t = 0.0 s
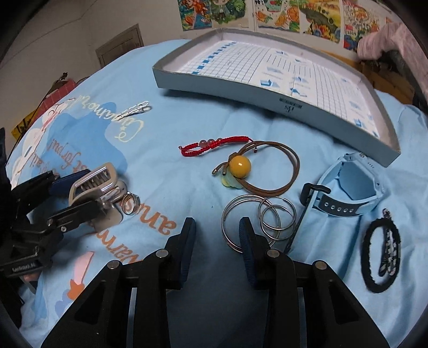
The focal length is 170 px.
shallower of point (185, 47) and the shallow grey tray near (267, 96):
shallow grey tray near (267, 96)
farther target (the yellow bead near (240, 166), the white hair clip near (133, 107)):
white hair clip
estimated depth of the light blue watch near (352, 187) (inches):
4.2
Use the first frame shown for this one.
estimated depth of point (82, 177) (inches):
5.3
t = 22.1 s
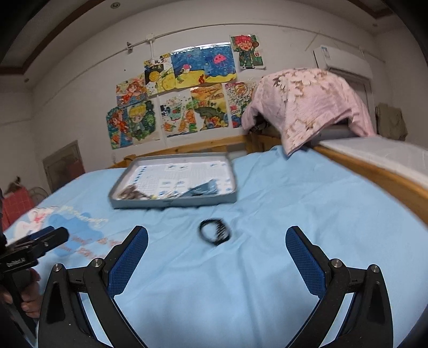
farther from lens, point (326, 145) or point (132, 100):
point (132, 100)
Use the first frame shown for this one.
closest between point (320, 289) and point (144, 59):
point (320, 289)
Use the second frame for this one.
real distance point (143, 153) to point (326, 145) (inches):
52.1
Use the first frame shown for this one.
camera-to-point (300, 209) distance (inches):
4.4
